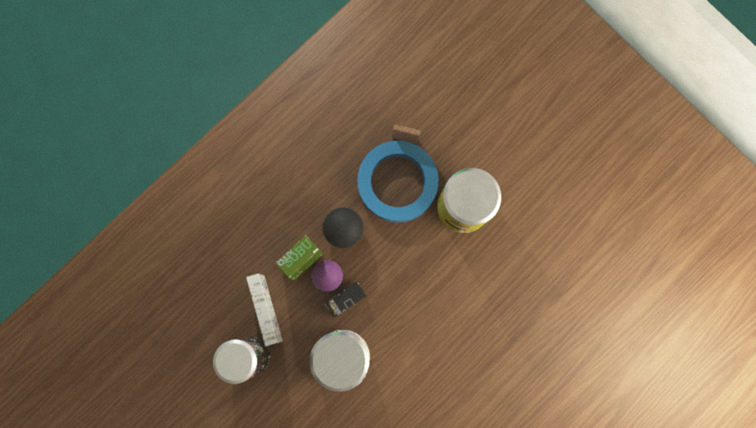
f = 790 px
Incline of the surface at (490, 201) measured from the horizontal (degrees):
0°
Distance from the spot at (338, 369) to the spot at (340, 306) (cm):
11.7 centimeters
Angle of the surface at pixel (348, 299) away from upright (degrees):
89°
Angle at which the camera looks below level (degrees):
83°
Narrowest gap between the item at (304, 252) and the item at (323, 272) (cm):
0.7 centimeters
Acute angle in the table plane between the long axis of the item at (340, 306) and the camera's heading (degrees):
56°
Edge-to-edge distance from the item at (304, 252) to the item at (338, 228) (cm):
1.6 centimeters
